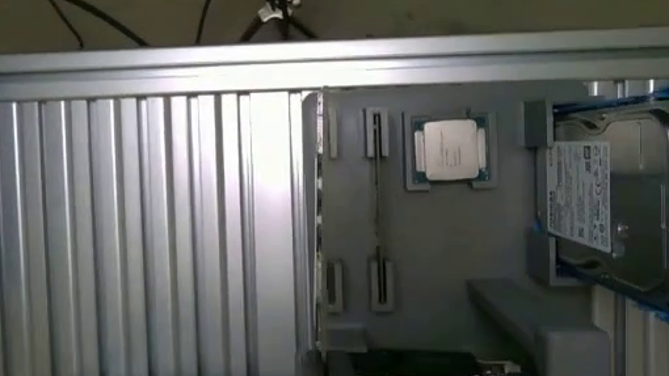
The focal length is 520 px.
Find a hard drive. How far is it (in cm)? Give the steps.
Position in the image: (618, 156)
Opposite edges: (622, 100), (623, 293)
Size in the image = √((623 − 622)² + (293 − 100)²) = 193 px
Real size ≈ 10.4 cm
Depth = focal length × real size / size in the image = 520 × 10.4 / 193 = 28.0 cm
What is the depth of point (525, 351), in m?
0.275
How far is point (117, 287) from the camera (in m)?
0.404
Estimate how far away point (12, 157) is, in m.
0.407
